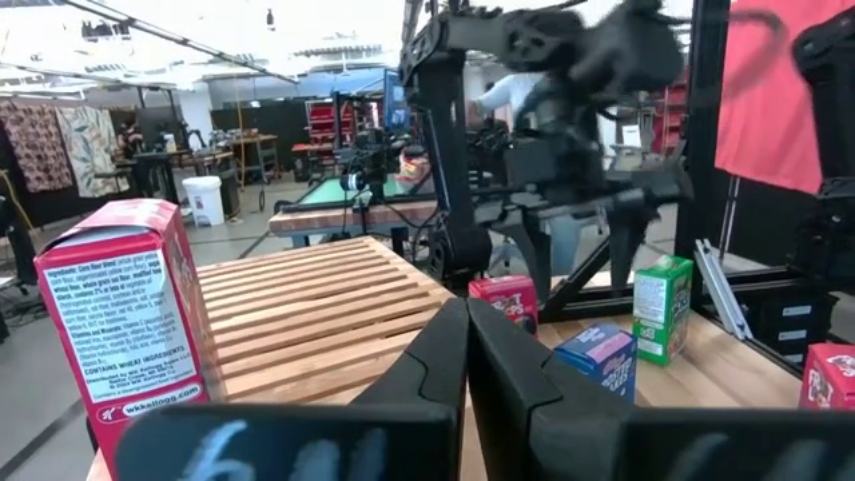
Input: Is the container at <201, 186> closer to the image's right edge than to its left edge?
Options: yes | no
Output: no
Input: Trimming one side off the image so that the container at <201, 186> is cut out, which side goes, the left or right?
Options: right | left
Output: left
